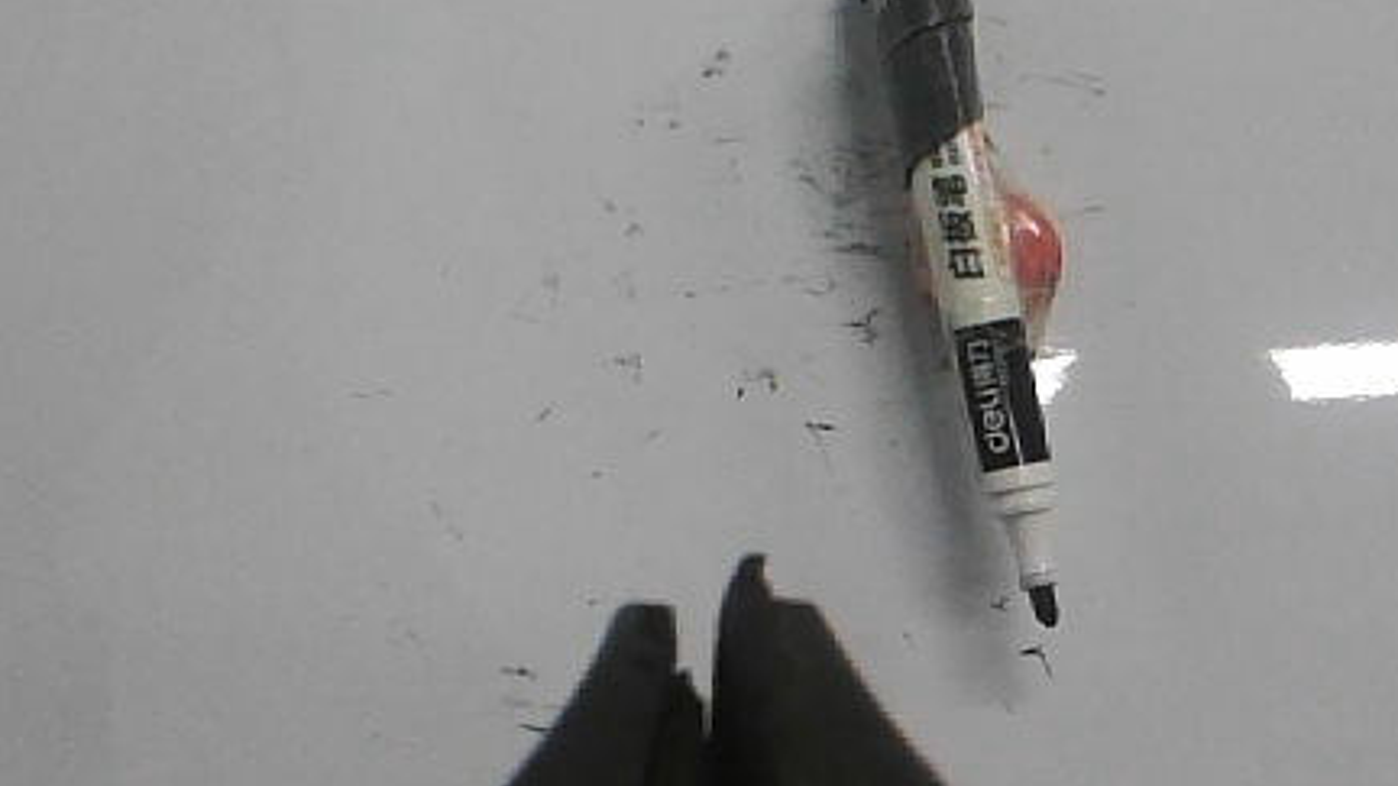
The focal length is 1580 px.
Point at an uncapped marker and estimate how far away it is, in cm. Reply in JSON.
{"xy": [978, 312], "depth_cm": 30.1}
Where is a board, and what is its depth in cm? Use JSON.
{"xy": [173, 140], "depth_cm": 35.1}
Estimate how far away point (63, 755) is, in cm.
33.8
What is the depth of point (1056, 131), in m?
0.33
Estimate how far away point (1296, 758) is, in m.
0.31
